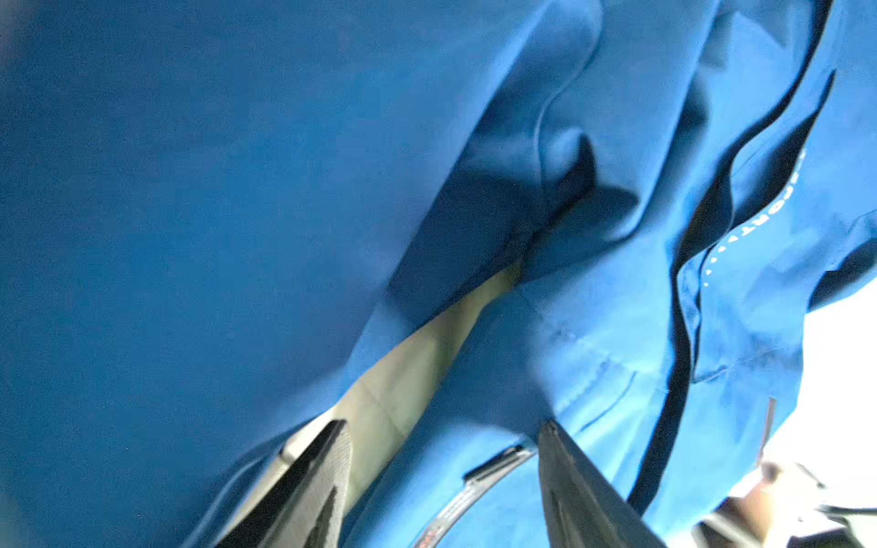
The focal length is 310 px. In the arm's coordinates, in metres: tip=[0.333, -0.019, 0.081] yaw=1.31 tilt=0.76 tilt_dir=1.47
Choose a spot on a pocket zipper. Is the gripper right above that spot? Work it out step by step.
Pocket zipper: at (479, 480)
Spot straight below the gripper: (368, 368)
Error right in the picture ~ 0.013 m
Error up in the picture ~ -0.024 m
Picture right, in the arm's axes = (cos(yaw), sin(yaw)) = (cos(1.31), sin(1.31)) = (0.258, 0.966)
Picture up, in the arm's axes = (-sin(yaw), cos(yaw)) = (-0.966, 0.258)
Move = error right * picture right + error up * picture up = 0.013 * (0.258, 0.966) + (-0.024) * (-0.966, 0.258) = (0.027, 0.006) m
Target = tip + move = (0.333, -0.019) + (0.027, 0.006) = (0.360, -0.013) m
Distance to move = sqrt(0.027**2 + 0.006**2) = 0.028 m
Lined up (within 0.02 m)? 0.028 >= 0.02, so no
